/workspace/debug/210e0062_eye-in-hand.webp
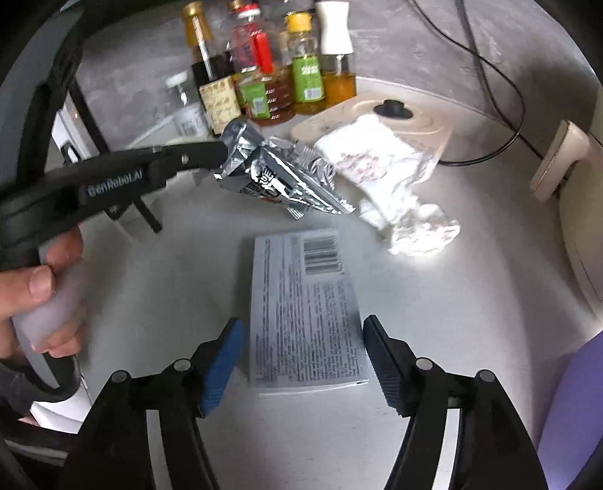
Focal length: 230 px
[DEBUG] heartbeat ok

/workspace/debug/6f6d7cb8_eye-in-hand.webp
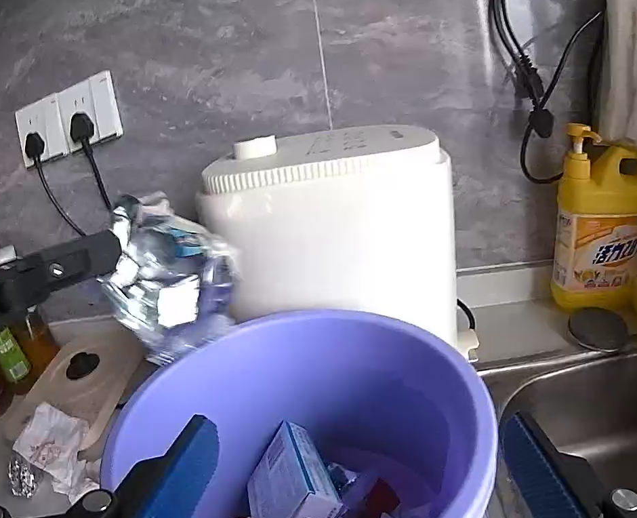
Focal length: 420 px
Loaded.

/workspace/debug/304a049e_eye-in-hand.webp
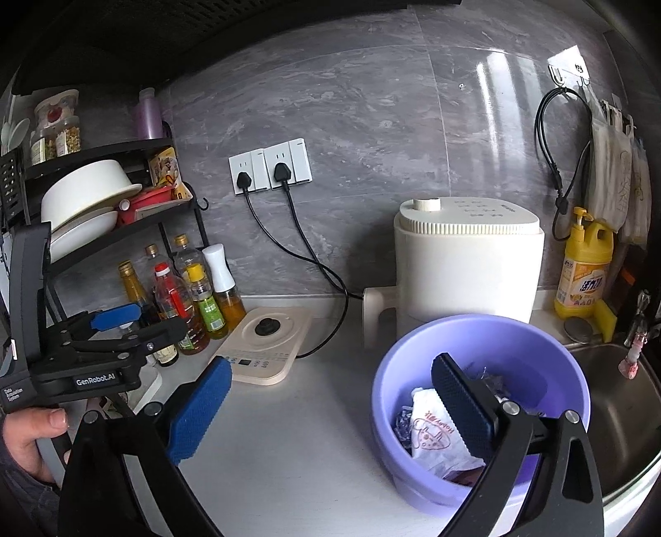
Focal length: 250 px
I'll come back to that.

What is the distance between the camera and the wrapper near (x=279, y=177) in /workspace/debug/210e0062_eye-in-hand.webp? The photo places the wrapper near (x=279, y=177) in /workspace/debug/210e0062_eye-in-hand.webp at a depth of 0.149 metres.
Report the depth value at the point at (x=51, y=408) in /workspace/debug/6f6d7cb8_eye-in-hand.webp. Judging by eye, the point at (x=51, y=408) in /workspace/debug/6f6d7cb8_eye-in-hand.webp is 0.389 metres from the camera.
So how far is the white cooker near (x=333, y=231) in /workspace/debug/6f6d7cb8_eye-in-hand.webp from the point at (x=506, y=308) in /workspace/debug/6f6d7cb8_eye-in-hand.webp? Measured point to point, the white cooker near (x=333, y=231) in /workspace/debug/6f6d7cb8_eye-in-hand.webp and the point at (x=506, y=308) in /workspace/debug/6f6d7cb8_eye-in-hand.webp are 0.351 metres apart.
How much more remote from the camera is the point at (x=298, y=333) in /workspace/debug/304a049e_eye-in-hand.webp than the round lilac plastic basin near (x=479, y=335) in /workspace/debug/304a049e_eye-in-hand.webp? Measured from the camera, the point at (x=298, y=333) in /workspace/debug/304a049e_eye-in-hand.webp sits behind the round lilac plastic basin near (x=479, y=335) in /workspace/debug/304a049e_eye-in-hand.webp by 0.266 metres.
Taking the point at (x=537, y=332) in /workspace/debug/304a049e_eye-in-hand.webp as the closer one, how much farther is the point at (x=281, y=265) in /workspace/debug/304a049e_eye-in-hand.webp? Seen from the camera, the point at (x=281, y=265) in /workspace/debug/304a049e_eye-in-hand.webp lies further off than the point at (x=537, y=332) in /workspace/debug/304a049e_eye-in-hand.webp by about 0.378 metres.
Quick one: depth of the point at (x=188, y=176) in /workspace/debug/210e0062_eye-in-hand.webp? The photo places the point at (x=188, y=176) in /workspace/debug/210e0062_eye-in-hand.webp at a depth of 0.284 metres.
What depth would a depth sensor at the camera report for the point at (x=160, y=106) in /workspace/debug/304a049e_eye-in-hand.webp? Looking through the camera, the point at (x=160, y=106) in /workspace/debug/304a049e_eye-in-hand.webp is about 0.427 metres away.
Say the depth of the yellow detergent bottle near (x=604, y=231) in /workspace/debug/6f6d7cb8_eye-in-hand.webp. The range from the camera to the yellow detergent bottle near (x=604, y=231) in /workspace/debug/6f6d7cb8_eye-in-hand.webp is 0.411 metres.
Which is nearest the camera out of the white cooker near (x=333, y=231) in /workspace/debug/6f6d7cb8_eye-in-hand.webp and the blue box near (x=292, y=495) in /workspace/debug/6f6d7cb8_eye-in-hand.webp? Looking at the white cooker near (x=333, y=231) in /workspace/debug/6f6d7cb8_eye-in-hand.webp and the blue box near (x=292, y=495) in /workspace/debug/6f6d7cb8_eye-in-hand.webp, what sits nearer the lens is the blue box.
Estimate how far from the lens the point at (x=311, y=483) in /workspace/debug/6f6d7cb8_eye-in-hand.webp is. The depth of the point at (x=311, y=483) in /workspace/debug/6f6d7cb8_eye-in-hand.webp is 0.203 metres.
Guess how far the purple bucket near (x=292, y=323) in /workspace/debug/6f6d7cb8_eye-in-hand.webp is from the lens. The z-distance from the camera to the purple bucket near (x=292, y=323) in /workspace/debug/6f6d7cb8_eye-in-hand.webp is 0.267 metres.
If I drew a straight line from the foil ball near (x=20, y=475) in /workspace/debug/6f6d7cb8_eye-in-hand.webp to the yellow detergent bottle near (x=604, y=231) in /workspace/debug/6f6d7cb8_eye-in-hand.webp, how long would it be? The foil ball near (x=20, y=475) in /workspace/debug/6f6d7cb8_eye-in-hand.webp and the yellow detergent bottle near (x=604, y=231) in /workspace/debug/6f6d7cb8_eye-in-hand.webp are 0.723 metres apart.
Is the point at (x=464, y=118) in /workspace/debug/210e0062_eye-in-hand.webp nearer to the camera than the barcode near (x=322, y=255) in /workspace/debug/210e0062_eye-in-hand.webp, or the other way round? Of the barcode near (x=322, y=255) in /workspace/debug/210e0062_eye-in-hand.webp and the point at (x=464, y=118) in /workspace/debug/210e0062_eye-in-hand.webp, nearest the camera position is the barcode near (x=322, y=255) in /workspace/debug/210e0062_eye-in-hand.webp.
